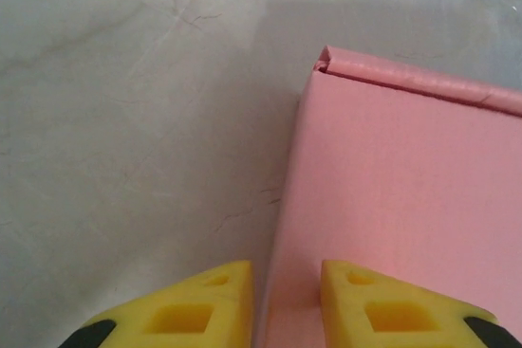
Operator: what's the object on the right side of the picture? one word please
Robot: box
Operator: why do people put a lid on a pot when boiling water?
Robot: it traps the heat so the water boils faster.
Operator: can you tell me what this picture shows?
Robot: a pink box sits on a grey, marble-like surface with two yellow gripper fingers reaching in from the bottom.
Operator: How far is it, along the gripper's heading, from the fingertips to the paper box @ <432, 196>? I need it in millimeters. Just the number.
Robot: 20
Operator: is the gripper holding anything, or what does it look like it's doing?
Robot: not holding anything, just open near the pink box's edge
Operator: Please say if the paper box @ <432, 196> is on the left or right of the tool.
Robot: right
